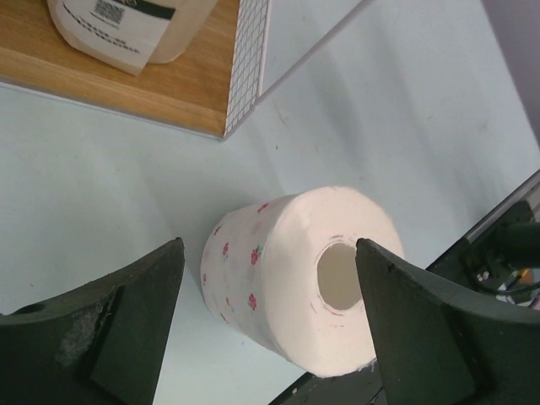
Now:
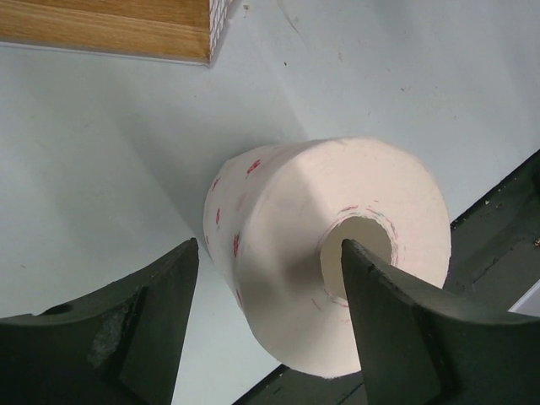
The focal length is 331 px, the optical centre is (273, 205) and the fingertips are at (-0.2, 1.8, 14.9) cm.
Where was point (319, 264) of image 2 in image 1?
[316, 276]
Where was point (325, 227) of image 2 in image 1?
[321, 247]
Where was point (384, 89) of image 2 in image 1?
[347, 176]
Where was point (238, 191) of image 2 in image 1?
[251, 223]
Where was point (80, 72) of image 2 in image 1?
[122, 130]
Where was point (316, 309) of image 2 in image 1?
[313, 312]
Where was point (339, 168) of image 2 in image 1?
[331, 206]
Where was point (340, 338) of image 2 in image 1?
[330, 340]
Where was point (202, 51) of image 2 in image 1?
[219, 128]
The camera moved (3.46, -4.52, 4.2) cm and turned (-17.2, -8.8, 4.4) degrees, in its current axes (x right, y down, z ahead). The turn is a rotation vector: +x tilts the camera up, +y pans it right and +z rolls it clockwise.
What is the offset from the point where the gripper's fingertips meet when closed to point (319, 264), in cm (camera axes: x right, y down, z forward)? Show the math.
In image 1: (316, 276)
Lens distortion: small
Corrected for the turn = (316, 276) rotated by (17.2, 8.8, -4.4) degrees = (370, 171)
Disparity in y = 171 - 264 = -93 px
Pixels from centre = 171 - 205 = -34 px
Depth = (focal length * move down - pixels from centre * move ahead) / disparity = (331 * (-4.52) - (-34) * 4.2) / (-93) = (-1496.12 - (-142.8)) / (-93) = -1353.32 / (-93) = 14.6 cm
Right of the camera = (x - centre x) * depth / focal length = (319 - 273) * 14.6 / 331 = 2.0 cm
Down from the camera = (y - centre y) * depth / focal length = (264 - 205) * 14.6 / 331 = 2.6 cm
Offset = (right, down, depth) - fingertips = (2.0, 2.6, 14.6) - (-0.2, 1.8, 14.9) = (2.2, 0.8, -0.3) cm
Between the fingers? maybe
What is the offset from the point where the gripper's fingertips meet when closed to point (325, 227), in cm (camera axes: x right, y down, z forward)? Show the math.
In image 1: (321, 247)
Lens distortion: small
Corrected for the turn = (321, 247) rotated by (17.2, 8.8, -4.4) degrees = (375, 140)
Disparity in y = 140 - 227 = -87 px
Pixels from centre = 140 - 205 = -65 px
Depth = (focal length * move down - pixels from centre * move ahead) / disparity = (331 * (-4.52) - (-65) * 4.2) / (-87) = (-1496.12 - (-273)) / (-87) = -1223.12 / (-87) = 14.1 cm
Right of the camera = (x - centre x) * depth / focal length = (325 - 273) * 14.1 / 331 = 2.2 cm
Down from the camera = (y - centre y) * depth / focal length = (227 - 205) * 14.1 / 331 = 0.9 cm
Offset = (right, down, depth) - fingertips = (2.2, 0.9, 14.1) - (-0.2, 1.8, 14.9) = (2.4, -0.9, -0.8) cm
Between the fingers? maybe
